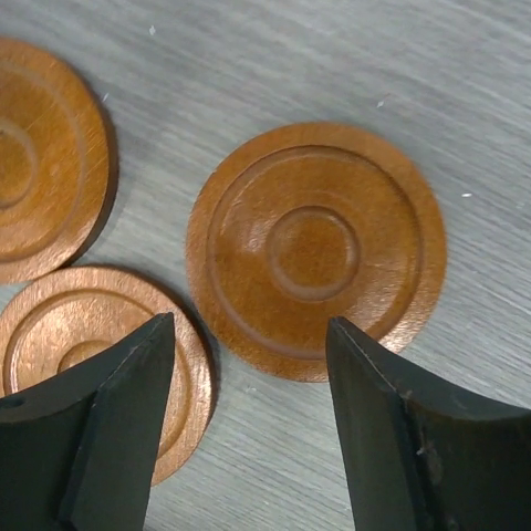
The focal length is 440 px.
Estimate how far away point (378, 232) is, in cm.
18.1
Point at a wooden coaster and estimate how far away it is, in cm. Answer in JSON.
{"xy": [316, 226], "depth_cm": 18.6}
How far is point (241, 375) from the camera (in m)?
0.203
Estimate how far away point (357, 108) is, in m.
0.185
